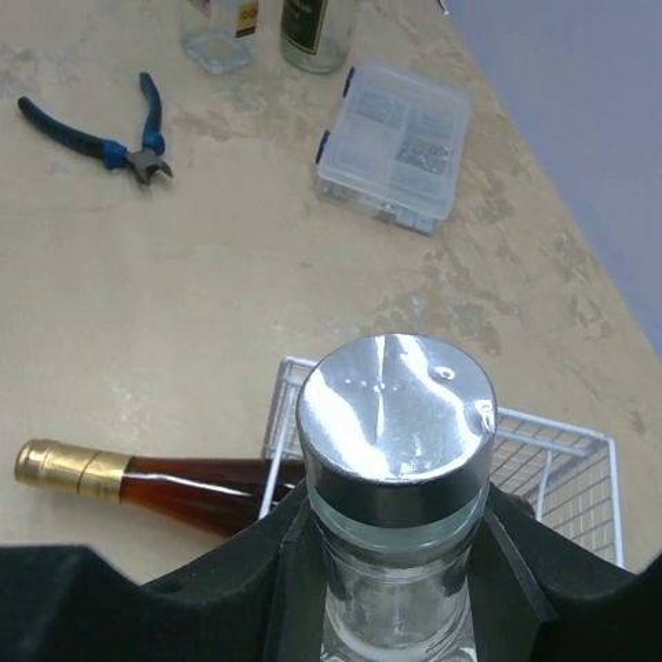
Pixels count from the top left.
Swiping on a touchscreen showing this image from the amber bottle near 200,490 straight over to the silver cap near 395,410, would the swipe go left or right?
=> right
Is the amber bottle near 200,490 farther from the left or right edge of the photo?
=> right
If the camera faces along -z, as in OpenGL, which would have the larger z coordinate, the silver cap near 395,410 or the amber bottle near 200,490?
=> the silver cap
